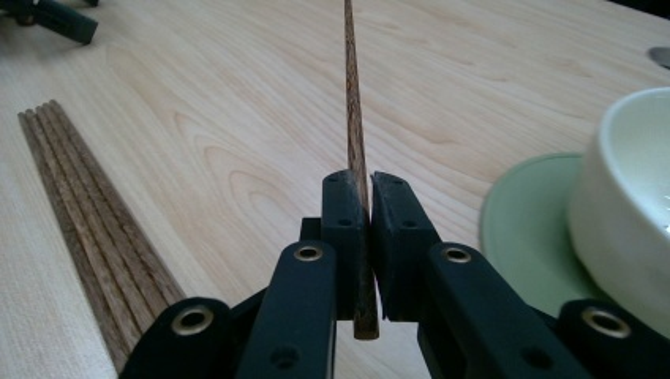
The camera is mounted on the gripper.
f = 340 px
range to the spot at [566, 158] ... 0.222 m
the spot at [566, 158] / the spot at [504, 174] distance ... 0.048 m
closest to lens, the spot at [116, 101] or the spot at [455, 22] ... the spot at [116, 101]
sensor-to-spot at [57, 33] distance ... 0.289 m
